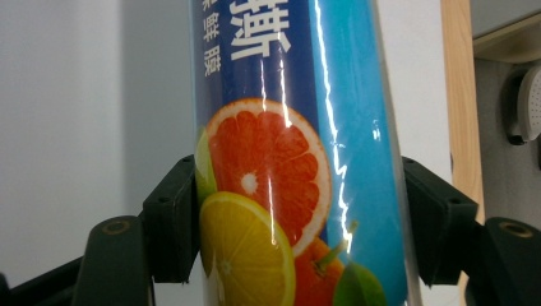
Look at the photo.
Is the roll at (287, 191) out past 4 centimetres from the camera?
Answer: yes
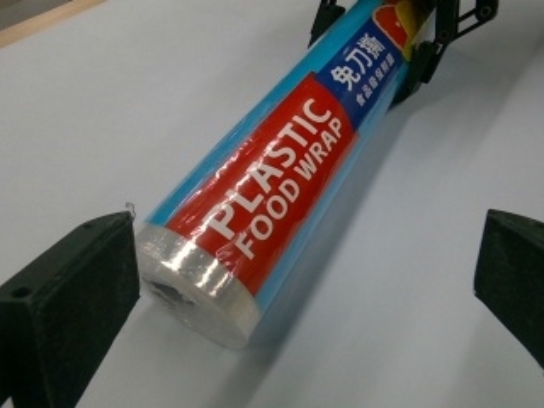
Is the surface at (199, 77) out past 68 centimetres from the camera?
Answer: no
